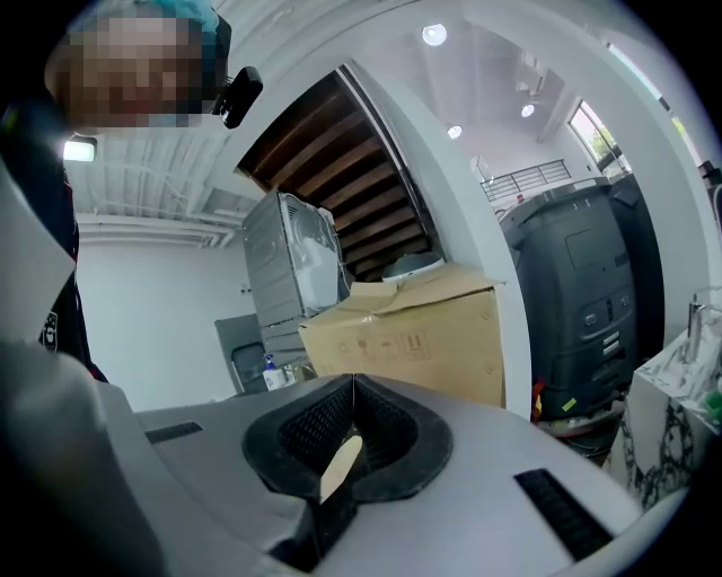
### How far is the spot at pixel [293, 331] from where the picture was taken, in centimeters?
Roughly 90.2 cm.

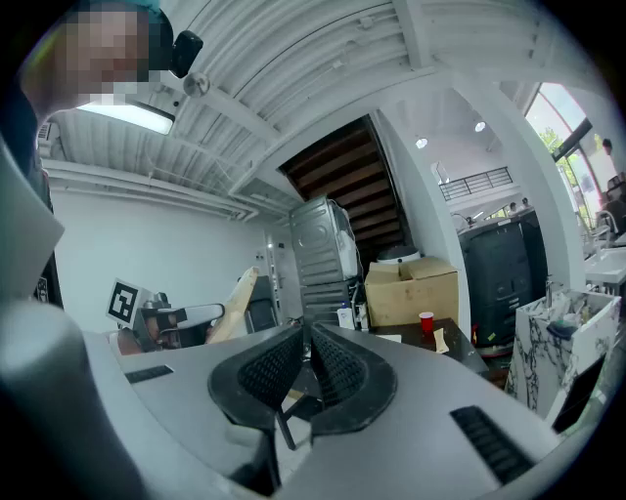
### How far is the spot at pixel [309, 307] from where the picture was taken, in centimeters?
Roughly 137.2 cm.

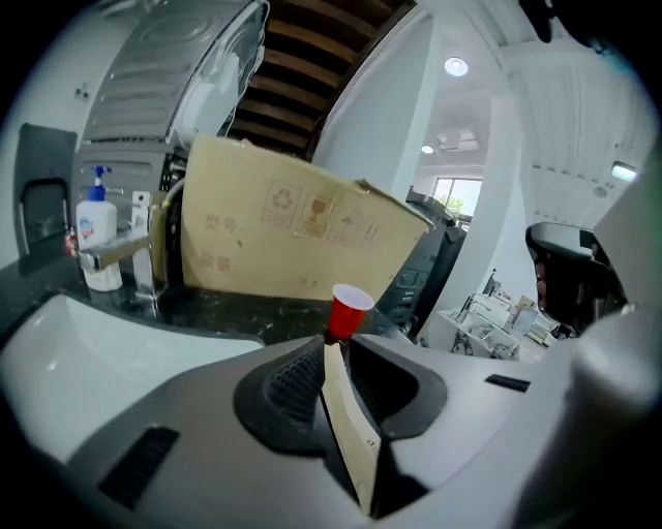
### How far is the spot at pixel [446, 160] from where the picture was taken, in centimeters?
Roughly 418.6 cm.

